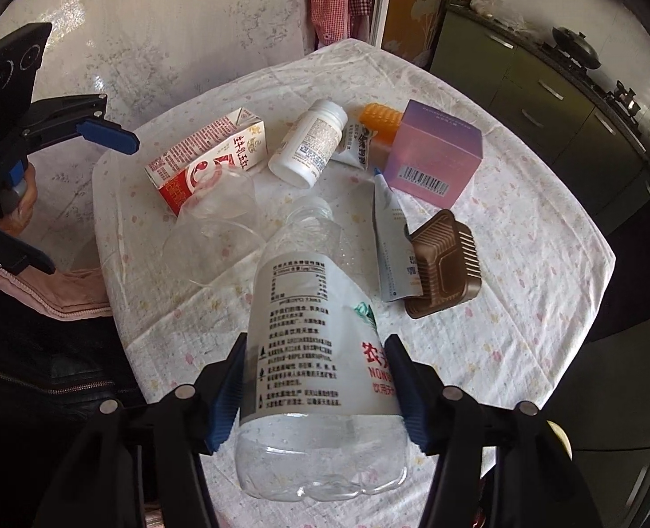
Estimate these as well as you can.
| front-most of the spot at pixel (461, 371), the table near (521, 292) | The spot at pixel (461, 371). |
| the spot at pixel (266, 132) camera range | 29.5 cm. |
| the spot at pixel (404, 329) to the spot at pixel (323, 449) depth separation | 12.6 cm. |
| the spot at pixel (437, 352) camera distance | 19.8 cm. |
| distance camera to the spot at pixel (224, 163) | 22.9 cm. |
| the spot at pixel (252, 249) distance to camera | 22.9 cm. |
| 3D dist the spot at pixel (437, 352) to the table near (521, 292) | 11.9 cm. |
